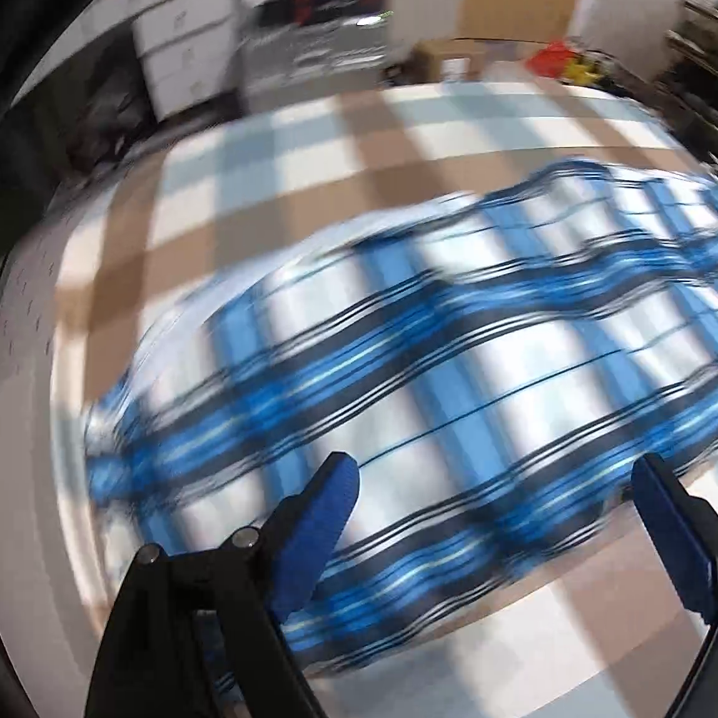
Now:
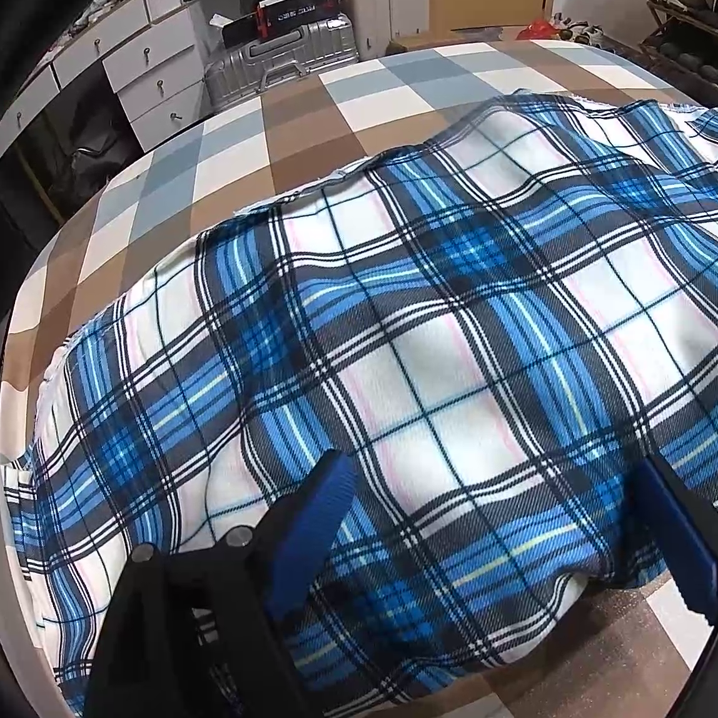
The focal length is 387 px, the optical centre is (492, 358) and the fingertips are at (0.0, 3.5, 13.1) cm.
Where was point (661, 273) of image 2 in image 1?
[667, 317]
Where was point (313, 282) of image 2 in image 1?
[453, 289]
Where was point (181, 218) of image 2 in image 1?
[267, 206]
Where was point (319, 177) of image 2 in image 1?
[419, 202]
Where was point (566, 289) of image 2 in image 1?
[609, 324]
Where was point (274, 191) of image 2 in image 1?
[365, 204]
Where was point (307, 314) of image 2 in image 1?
[450, 309]
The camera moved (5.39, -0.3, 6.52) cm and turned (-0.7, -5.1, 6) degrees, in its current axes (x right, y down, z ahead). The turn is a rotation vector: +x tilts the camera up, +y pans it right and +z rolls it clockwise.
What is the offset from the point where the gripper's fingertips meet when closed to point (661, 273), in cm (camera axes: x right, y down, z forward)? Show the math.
Match in image 1: (667, 317)
Lens distortion: too large to triangulate
Depth by eye ≈ 13.6 cm
Right of the camera ≈ 6.5 cm
Down from the camera ≈ -3.3 cm
Offset = (right, down, depth) - fingertips = (6.5, -3.3, 13.6) - (0.0, 3.5, 13.1) = (6.5, -6.8, 0.5) cm
Between the fingers? no
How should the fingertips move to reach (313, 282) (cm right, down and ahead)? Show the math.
Match in image 1: (453, 289)
Lens distortion: too large to triangulate
Depth by eye ≈ 12.1 cm
Right of the camera ≈ -6.2 cm
Down from the camera ≈ -2.6 cm
Offset = (right, down, depth) - fingertips = (-6.2, -2.6, 12.1) - (0.0, 3.5, 13.1) = (-6.2, -6.1, -1.0) cm
Between the fingers? no
